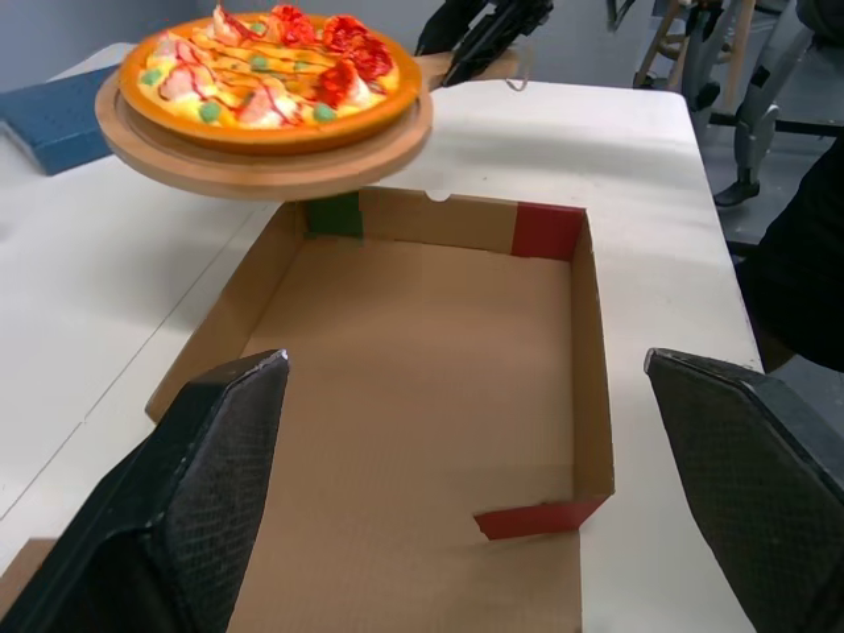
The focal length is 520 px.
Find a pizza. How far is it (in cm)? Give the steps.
Location: (268, 71)
Edges: (141, 67), (397, 67)
Size in the image = 397 - 141 = 256 px
Actual size ≈ 13.4 cm
Distance = focal length × actual size / size in the image = 520 × 13.4 / 256 = 27.2 cm
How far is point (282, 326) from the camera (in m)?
0.33
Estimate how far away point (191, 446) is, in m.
0.06
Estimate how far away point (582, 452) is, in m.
0.26
